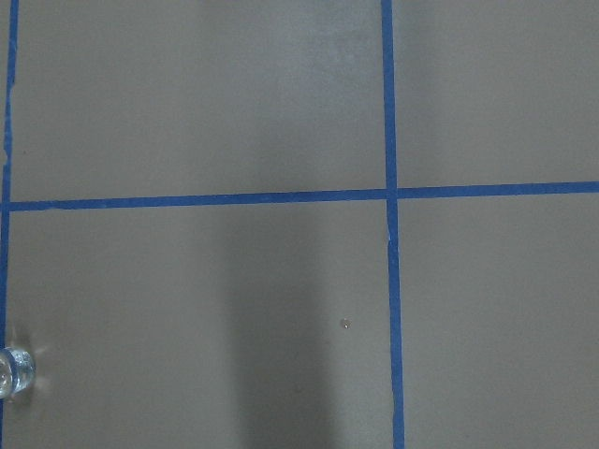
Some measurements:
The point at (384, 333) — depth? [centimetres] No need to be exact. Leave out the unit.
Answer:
40
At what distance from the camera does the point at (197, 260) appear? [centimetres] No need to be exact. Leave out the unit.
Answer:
43
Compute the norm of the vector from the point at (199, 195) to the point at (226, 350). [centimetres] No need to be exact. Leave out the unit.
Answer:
15
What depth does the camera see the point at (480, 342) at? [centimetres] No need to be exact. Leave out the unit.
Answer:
39
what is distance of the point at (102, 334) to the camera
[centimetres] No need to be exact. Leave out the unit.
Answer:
43
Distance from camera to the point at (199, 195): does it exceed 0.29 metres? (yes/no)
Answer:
yes
